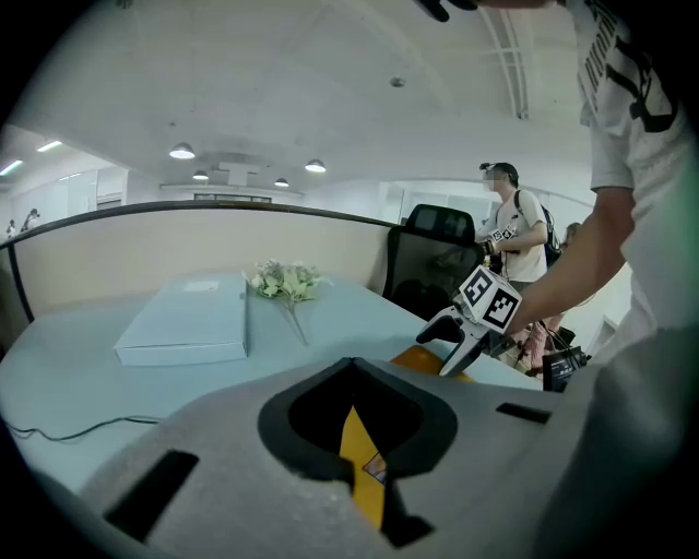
Question: What's the camera depth reading for the black chair at pixel column 437, row 256 in centimeters?
Answer: 81.7 centimeters

Question: Which one is deeper in the image, the spot at column 475, row 259 or the spot at column 481, row 304?
Answer: the spot at column 475, row 259

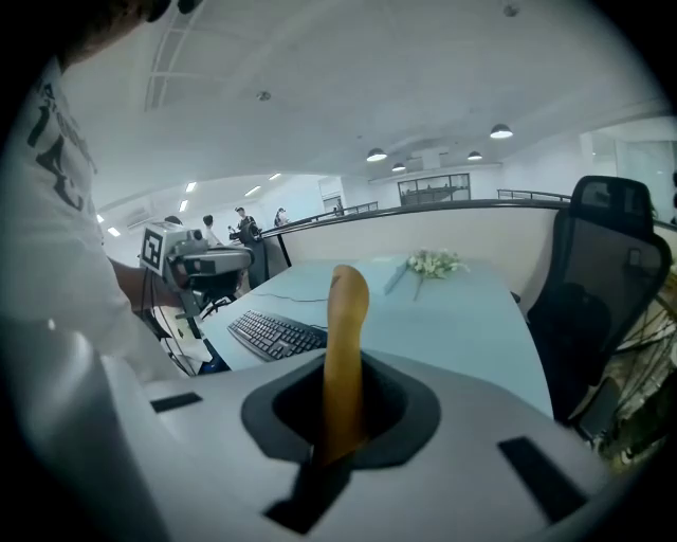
Question: What's the camera depth reading for the spot at column 397, row 290 in centimeters?
Answer: 57.5 centimeters

Question: Which one is deeper in the image, the spot at column 274, row 349 or the spot at column 304, row 278?
Answer: the spot at column 304, row 278

